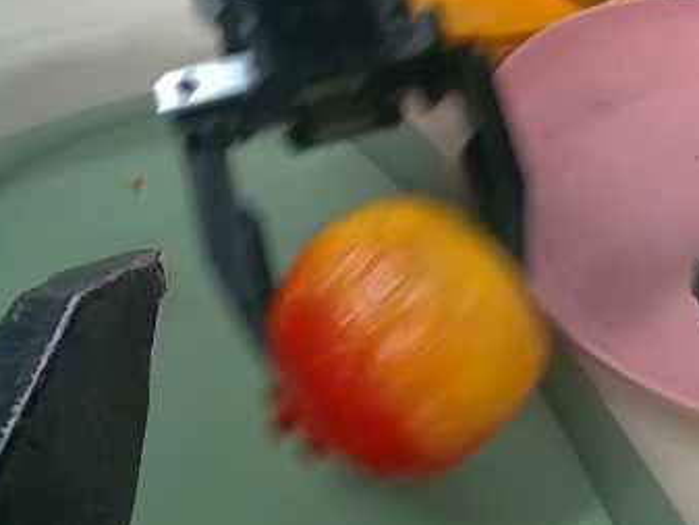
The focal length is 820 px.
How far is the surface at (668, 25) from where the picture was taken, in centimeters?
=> 32.7 cm
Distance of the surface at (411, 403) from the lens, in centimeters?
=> 17.9 cm
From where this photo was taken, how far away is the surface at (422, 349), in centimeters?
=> 17.9 cm
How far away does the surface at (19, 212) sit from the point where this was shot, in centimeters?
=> 29.1 cm
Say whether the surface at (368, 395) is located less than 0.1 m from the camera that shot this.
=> no
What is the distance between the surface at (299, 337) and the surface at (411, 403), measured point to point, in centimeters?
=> 2.9 cm
